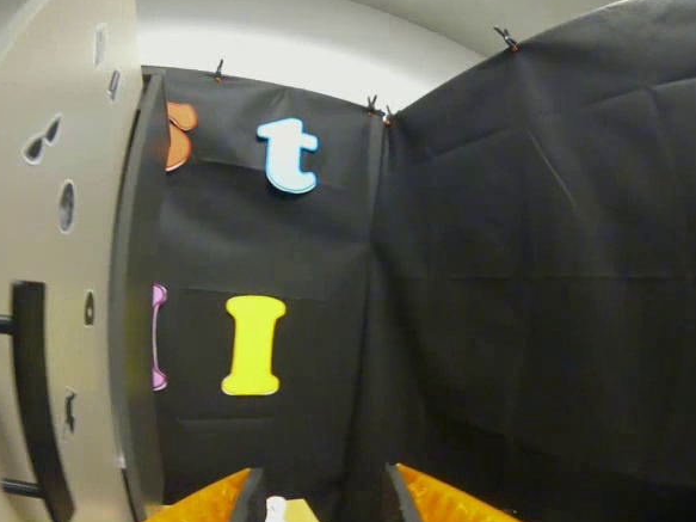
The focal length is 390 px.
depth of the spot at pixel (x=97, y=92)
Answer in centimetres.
approximately 26.6 cm
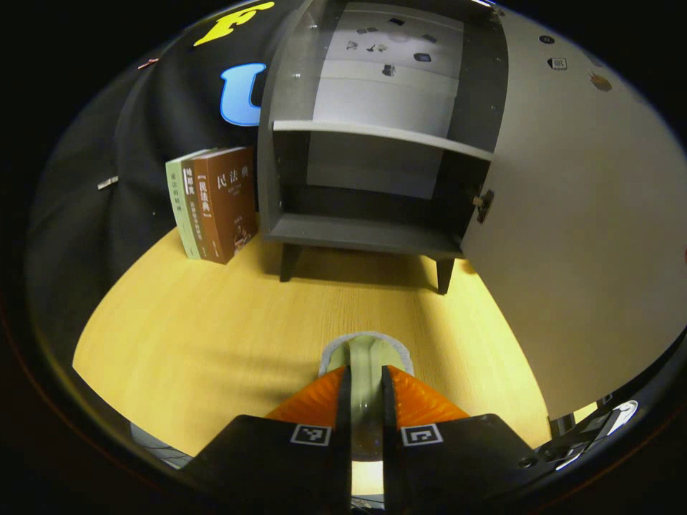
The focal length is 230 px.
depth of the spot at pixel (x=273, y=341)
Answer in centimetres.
approximately 31.1 cm
